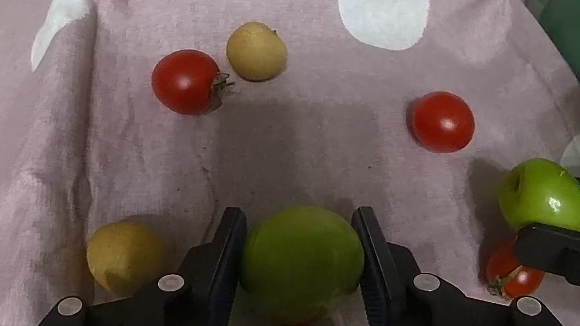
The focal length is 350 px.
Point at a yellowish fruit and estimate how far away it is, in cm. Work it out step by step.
Pixel: (255, 51)
Edges: (234, 31), (278, 74)
Size in the image = √((278 − 234)² + (74 − 31)²) = 62 px
True size ≈ 2.8 cm
Distance from the camera = focal length × true size ÷ size in the image = 350 × 2.8 ÷ 62 = 15.8 cm
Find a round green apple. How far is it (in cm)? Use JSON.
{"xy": [303, 259], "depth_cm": 8.7}
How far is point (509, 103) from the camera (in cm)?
18.2
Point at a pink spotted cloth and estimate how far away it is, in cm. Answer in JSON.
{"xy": [9, 126], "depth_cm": 12.2}
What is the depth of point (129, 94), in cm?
14.1
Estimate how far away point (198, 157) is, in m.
0.138
